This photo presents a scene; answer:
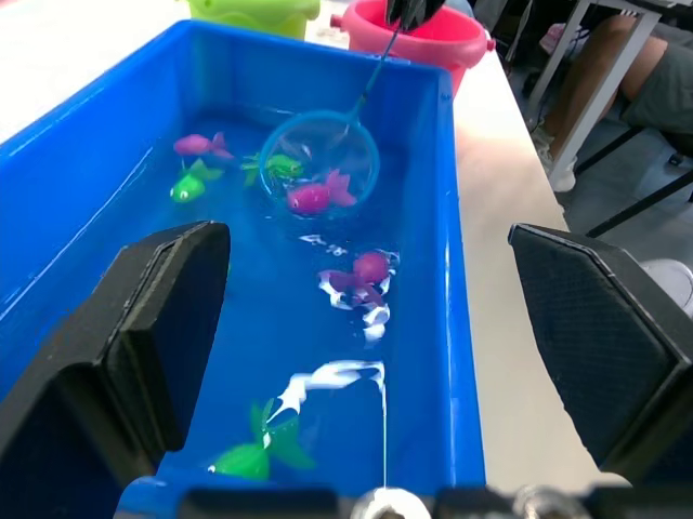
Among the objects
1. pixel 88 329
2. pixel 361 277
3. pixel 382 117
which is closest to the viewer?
pixel 88 329

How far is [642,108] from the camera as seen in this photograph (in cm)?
115.0

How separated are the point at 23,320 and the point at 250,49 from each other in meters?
0.21

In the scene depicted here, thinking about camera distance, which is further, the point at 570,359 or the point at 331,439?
the point at 331,439

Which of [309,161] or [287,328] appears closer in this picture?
[287,328]

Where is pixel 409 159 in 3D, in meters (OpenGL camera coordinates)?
(0.045, 0.069, -0.297)

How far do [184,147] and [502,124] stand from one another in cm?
31.4

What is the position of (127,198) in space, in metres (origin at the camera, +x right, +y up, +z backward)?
(-0.127, 0.034, -0.246)

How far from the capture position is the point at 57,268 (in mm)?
206

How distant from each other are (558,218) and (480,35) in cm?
15.4

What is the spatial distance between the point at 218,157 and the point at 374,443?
20.8 centimetres

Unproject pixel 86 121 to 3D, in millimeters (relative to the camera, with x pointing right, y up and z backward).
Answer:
(-128, 67, -208)

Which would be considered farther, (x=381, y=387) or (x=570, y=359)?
(x=381, y=387)

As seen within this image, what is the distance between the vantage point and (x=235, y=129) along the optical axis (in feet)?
1.03

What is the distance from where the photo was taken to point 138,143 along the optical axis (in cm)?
25.5

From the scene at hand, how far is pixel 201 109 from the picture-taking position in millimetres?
314

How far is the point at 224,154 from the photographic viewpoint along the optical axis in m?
0.29

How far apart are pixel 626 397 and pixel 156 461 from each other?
0.07 m

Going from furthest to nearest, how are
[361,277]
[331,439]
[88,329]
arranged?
[361,277] > [331,439] > [88,329]

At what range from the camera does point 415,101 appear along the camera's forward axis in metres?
0.29

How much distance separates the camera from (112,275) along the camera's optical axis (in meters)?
0.07

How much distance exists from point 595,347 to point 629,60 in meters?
1.28

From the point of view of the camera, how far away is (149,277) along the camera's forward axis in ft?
0.21
